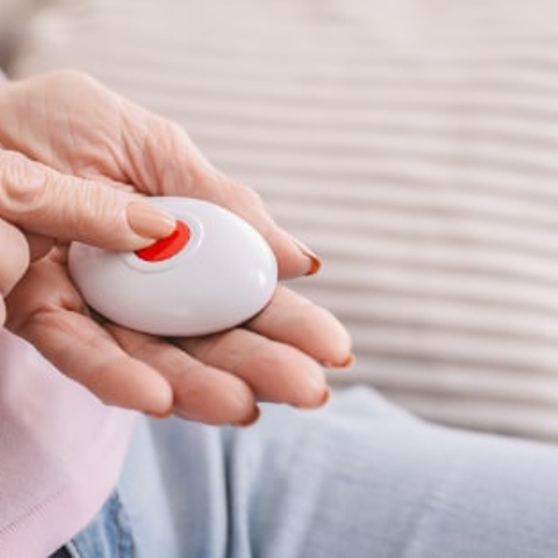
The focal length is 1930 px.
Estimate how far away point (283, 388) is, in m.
0.516
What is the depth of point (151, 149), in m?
0.580
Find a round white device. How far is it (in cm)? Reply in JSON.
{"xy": [181, 274], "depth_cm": 54.5}
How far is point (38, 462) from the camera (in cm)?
55.7
